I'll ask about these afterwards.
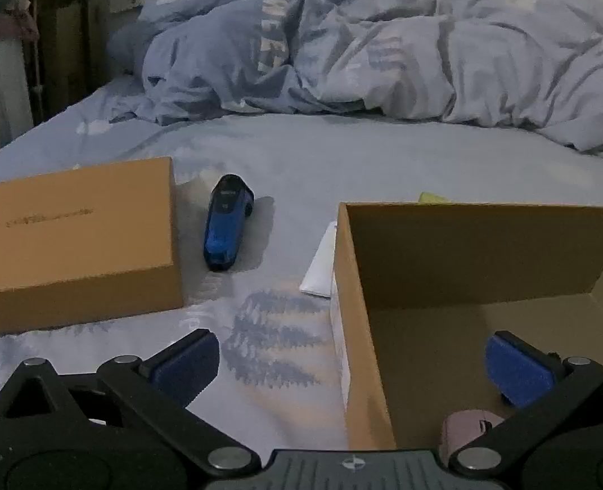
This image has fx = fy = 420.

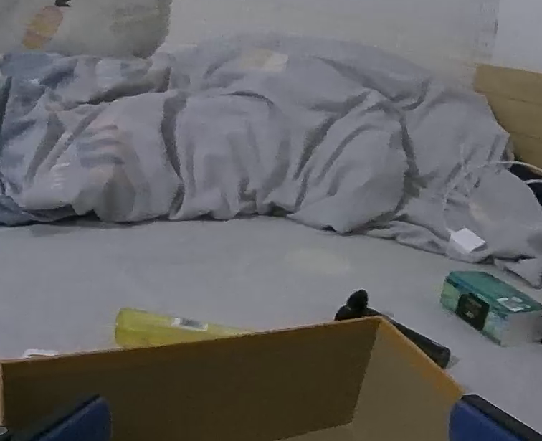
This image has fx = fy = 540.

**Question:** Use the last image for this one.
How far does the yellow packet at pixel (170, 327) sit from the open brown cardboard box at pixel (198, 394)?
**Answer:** About 168 mm.

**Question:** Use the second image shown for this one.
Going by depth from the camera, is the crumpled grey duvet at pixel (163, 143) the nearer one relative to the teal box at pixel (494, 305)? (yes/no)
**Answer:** No.

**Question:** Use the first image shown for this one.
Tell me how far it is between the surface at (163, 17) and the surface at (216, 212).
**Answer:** About 872 mm.

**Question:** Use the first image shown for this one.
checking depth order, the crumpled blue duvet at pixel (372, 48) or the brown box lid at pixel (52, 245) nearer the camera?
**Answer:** The brown box lid.

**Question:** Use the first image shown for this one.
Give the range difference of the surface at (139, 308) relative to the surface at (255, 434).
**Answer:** About 88 mm.

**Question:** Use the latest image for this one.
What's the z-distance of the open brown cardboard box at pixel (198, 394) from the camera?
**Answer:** About 359 mm.

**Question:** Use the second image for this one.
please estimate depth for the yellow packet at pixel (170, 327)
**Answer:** About 519 mm.

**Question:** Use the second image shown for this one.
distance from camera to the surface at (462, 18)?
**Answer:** About 1525 mm.

